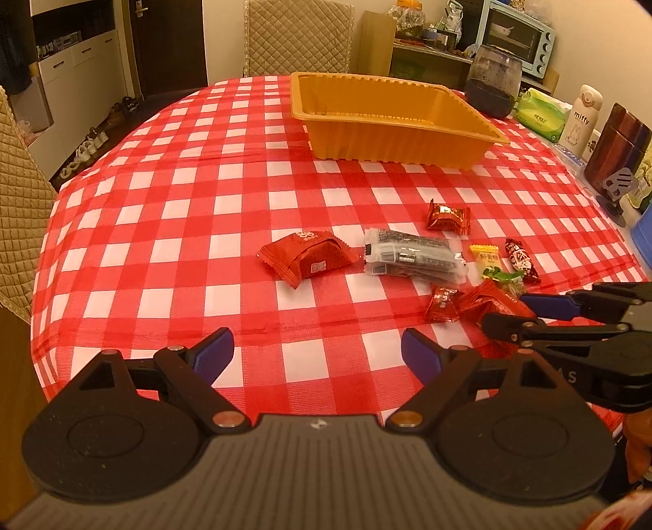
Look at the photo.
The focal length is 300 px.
Camera-wise, the spot at pixel (432,331) or the spot at pixel (538,287), which is closer?
spot at pixel (432,331)

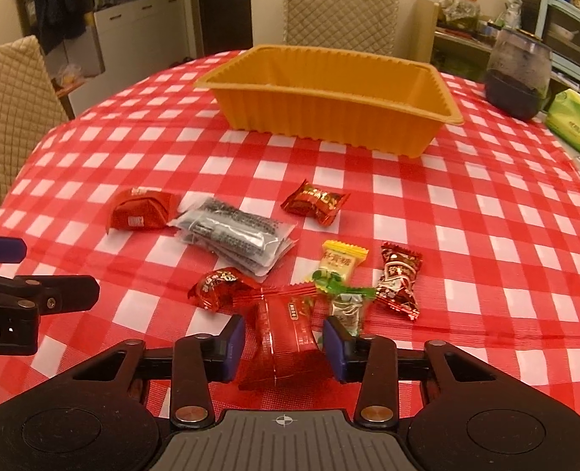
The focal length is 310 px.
Camera-wise, the spot at pixel (74,210) or the spot at pixel (60,64), which is closer?
spot at pixel (74,210)

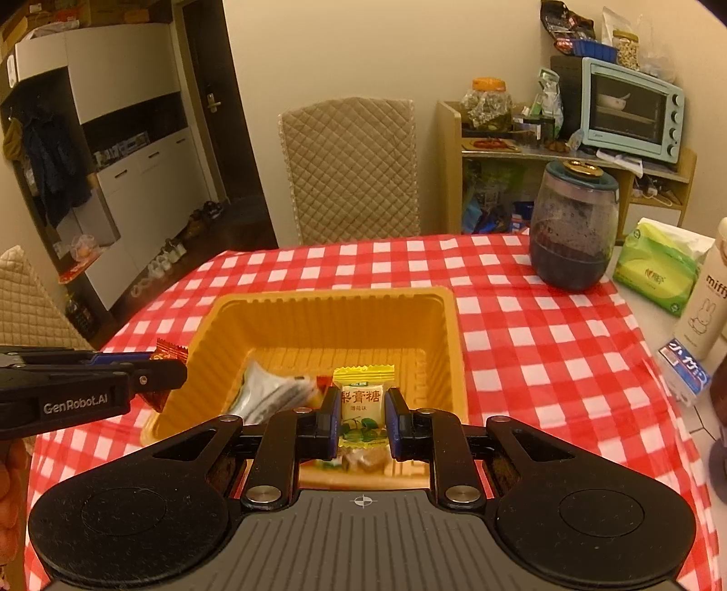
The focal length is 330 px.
Camera-wise, the spot at pixel (226,253) or the spot at pixel (213,84), which is closer?
spot at pixel (226,253)

